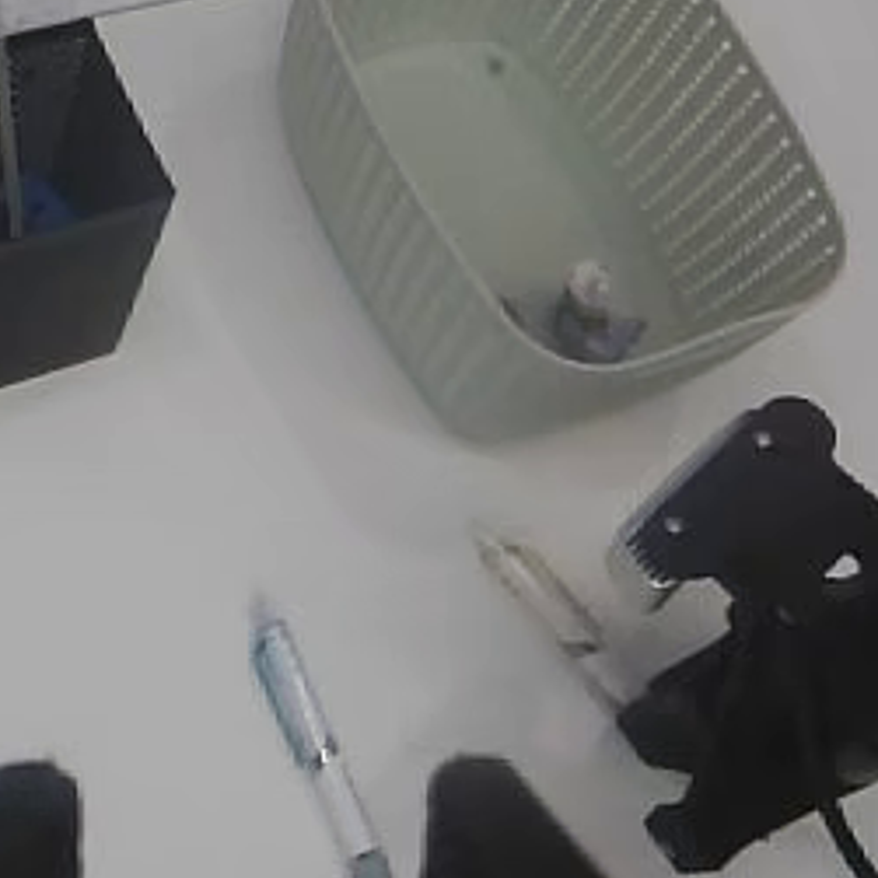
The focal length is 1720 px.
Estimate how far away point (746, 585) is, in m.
0.510
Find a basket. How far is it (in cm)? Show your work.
Position in the image: (526, 96)
Endpoints: (334, 244), (726, 20)
Apparent size = √((726 - 334)² + (244 - 20)²) = 451 px
Real size ≈ 17.7 cm
Depth = focal length × real size / apparent size = 1720 × 17.7 / 451 = 67.5 cm
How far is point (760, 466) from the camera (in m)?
0.486
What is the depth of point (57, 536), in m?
0.609
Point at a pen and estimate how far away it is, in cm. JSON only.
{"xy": [278, 666], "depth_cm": 59.9}
